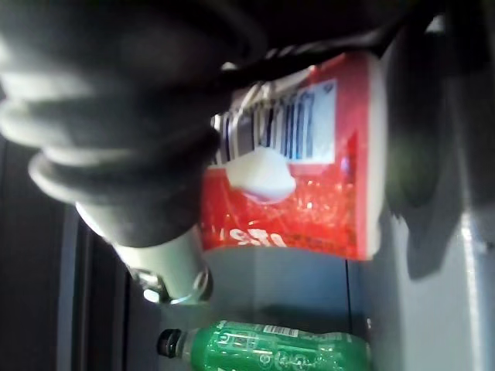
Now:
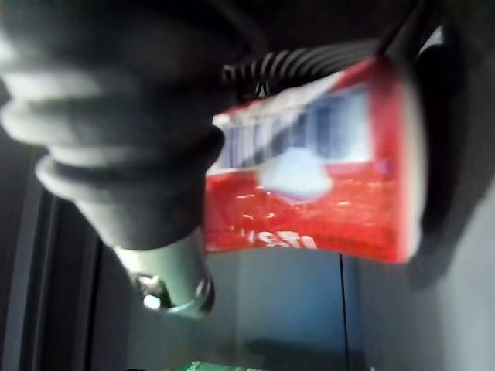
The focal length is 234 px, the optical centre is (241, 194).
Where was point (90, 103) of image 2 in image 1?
on the gripper
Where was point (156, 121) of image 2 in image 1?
on the gripper
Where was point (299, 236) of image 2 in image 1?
moved
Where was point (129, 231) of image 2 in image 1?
on the gripper
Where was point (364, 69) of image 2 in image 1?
moved
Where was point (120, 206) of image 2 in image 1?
on the gripper
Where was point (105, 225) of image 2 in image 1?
on the gripper
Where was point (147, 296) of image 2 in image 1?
on the gripper
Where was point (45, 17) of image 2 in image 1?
on the gripper
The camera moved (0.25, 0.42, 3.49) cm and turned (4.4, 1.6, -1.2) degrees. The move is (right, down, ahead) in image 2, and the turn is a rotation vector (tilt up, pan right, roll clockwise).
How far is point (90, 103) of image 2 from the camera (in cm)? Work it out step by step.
Same point in image 1: it moves with the camera, so can't triangulate
Depth ~ 4.8 cm
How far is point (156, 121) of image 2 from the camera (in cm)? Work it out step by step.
Same point in image 1: it moves with the camera, so can't triangulate
Depth ~ 5.4 cm
